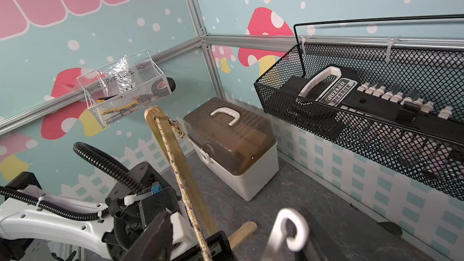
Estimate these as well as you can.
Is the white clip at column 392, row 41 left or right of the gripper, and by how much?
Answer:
0.255m right
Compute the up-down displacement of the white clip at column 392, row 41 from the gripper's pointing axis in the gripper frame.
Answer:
0.037m up
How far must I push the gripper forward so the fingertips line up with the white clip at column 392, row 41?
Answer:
approx. 0.280m
